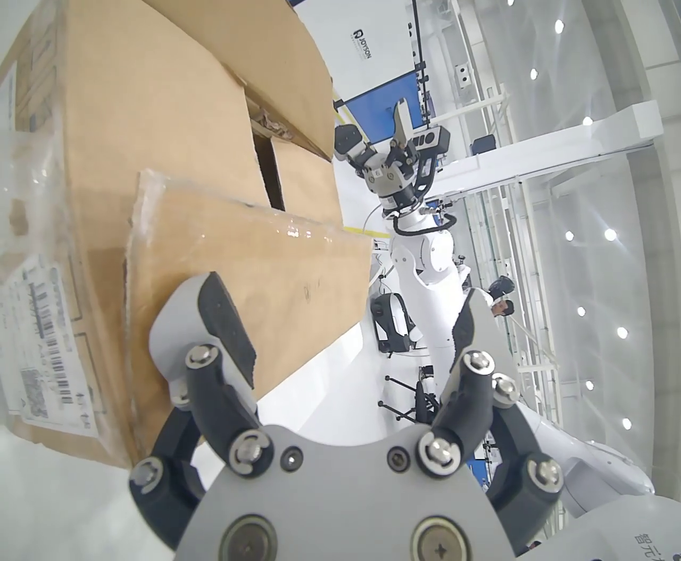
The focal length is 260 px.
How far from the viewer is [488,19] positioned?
6508mm

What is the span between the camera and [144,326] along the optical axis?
0.089m

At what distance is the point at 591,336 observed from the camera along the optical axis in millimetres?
6352

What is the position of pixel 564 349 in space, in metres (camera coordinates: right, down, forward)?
(6.298, 2.011, 7.084)

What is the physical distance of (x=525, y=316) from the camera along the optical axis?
7.643 meters

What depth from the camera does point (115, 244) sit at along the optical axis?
0.091 metres

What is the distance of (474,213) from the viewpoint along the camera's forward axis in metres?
8.267

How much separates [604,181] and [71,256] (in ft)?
29.698

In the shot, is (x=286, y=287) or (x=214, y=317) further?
(x=286, y=287)

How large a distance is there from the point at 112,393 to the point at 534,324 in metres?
9.444

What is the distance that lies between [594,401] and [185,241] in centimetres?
937.4

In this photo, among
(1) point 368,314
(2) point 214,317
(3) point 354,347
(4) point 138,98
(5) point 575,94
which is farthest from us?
(5) point 575,94

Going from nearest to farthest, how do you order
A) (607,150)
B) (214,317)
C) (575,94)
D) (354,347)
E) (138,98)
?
(214,317) → (138,98) → (354,347) → (607,150) → (575,94)

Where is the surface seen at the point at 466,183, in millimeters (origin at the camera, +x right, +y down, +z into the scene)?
(2945, -2404, 6192)

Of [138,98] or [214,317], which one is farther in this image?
[138,98]

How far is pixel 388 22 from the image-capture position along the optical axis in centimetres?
213.2

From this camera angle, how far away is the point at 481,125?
7076 mm

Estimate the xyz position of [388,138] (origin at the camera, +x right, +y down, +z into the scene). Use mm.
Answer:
(725, -2487, 4391)

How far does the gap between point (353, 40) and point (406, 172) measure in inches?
111.58

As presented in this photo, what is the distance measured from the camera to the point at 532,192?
735.9 cm

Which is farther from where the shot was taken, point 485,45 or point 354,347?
point 485,45

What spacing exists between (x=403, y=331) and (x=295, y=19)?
2.834 m

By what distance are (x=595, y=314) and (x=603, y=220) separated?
243.7 centimetres
